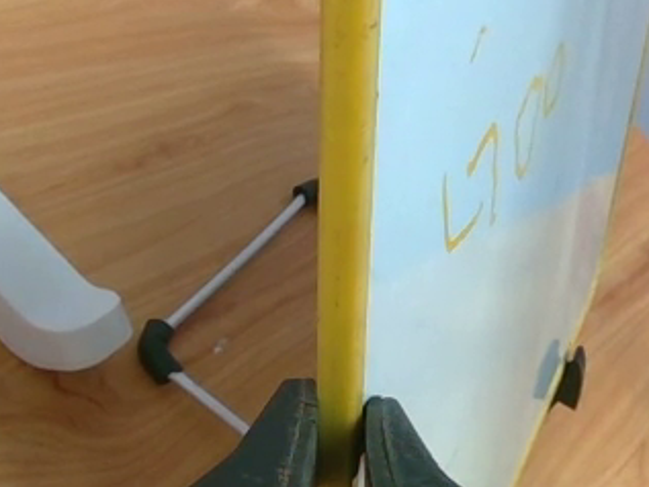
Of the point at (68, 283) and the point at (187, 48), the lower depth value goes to the point at (68, 283).
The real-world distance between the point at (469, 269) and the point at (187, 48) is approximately 304 mm.
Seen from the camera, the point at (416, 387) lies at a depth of 160 mm.
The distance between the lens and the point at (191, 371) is 331 mm.
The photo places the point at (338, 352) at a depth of 125 mm.
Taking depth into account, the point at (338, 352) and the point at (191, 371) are 215 mm apart.
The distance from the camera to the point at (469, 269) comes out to 182 mm.
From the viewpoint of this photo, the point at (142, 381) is 316 mm away.
